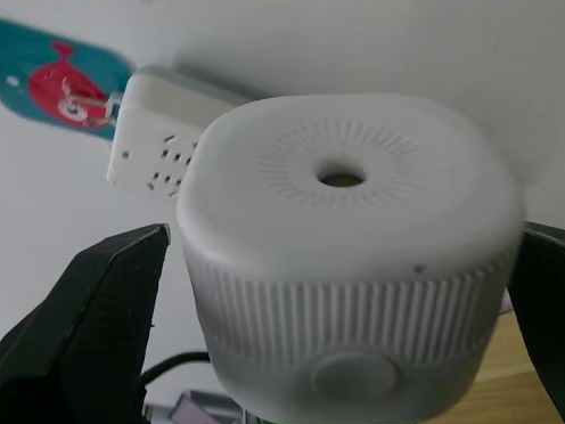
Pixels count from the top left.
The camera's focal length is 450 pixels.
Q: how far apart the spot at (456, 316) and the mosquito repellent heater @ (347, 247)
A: They're about 2.1 centimeters apart.
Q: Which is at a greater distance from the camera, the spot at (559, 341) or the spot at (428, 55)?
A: The spot at (428, 55) is farther.
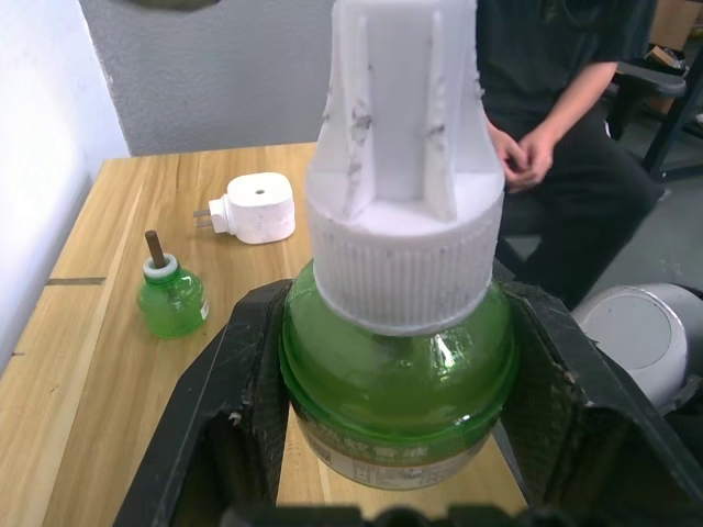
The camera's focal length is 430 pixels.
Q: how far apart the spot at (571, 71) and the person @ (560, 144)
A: They're about 15.1 centimeters apart.
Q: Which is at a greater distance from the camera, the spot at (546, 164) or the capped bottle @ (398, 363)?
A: The spot at (546, 164) is farther.
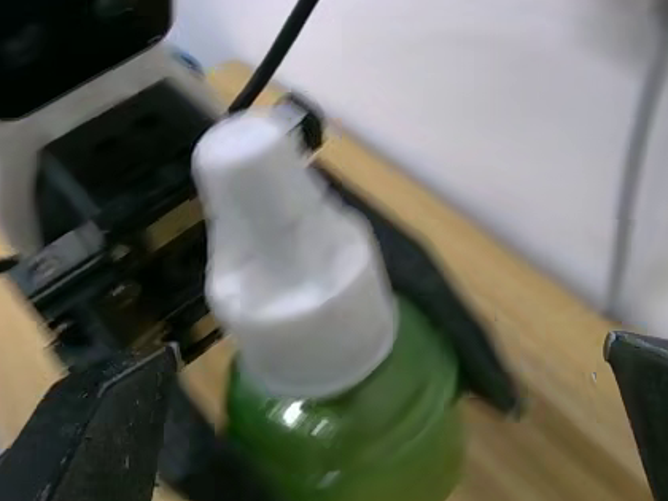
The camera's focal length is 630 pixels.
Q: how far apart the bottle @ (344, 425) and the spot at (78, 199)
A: They're about 7.3 centimeters apart.
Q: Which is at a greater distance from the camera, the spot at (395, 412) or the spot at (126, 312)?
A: The spot at (126, 312) is farther.
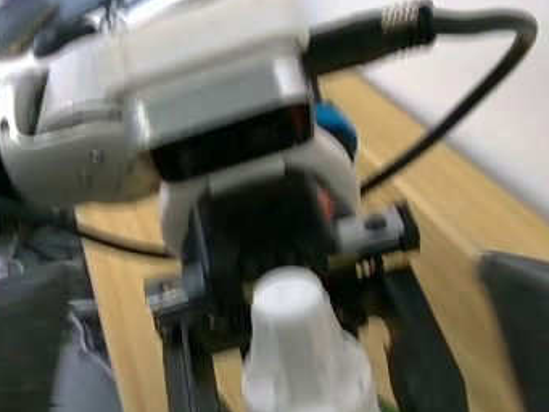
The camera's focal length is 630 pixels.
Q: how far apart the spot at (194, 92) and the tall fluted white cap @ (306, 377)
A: They're about 7.0 centimeters apart.
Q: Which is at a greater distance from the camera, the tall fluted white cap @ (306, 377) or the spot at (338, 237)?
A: The spot at (338, 237) is farther.
